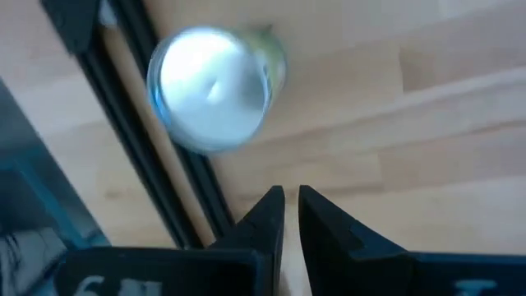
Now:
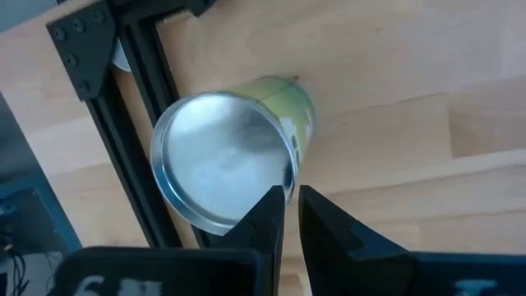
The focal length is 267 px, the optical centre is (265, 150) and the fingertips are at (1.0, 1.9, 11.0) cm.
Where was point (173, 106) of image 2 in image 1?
[162, 43]
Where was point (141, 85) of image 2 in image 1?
[128, 38]
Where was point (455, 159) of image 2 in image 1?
[407, 94]
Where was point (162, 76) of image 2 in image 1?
[147, 27]
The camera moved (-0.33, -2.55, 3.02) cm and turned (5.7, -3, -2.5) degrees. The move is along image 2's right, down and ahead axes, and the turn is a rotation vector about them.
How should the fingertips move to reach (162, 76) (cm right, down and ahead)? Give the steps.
Match in image 1: (147, 27)
Lens distortion: small
Without the rotation = (147, 27) rotated by (-5.7, 3, 2.5) degrees = (172, 56)
Disparity in y = 56 - 76 = -20 px
Pixels from centre = 56 - 150 = -94 px
Depth = (focal length * move down - pixels from centre * move ahead) / disparity = (267 * (-2.55) - (-94) * 3.02) / (-20) = (-680.85 - (-283.88)) / (-20) = -396.97 / (-20) = 19.8 cm
Right of the camera = (x - centre x) * depth / focal length = (162 - 265) * 19.8 / 267 = -7.6 cm
Down from the camera = (y - centre y) * depth / focal length = (76 - 150) * 19.8 / 267 = -5.5 cm
Offset = (right, down, depth) - fingertips = (-7.6, -5.5, 19.8) - (1.0, 1.9, 11.0) = (-8.6, -7.4, 8.8) cm
Is that point where the fingertips would close? no
